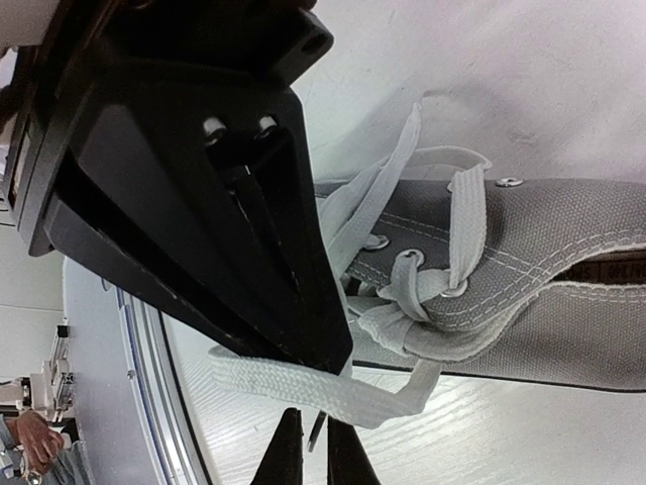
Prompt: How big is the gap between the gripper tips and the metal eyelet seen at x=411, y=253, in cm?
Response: I estimate 5.7 cm.

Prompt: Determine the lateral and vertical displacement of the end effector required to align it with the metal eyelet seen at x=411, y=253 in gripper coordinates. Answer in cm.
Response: Go 2.8 cm right and 3.8 cm up.

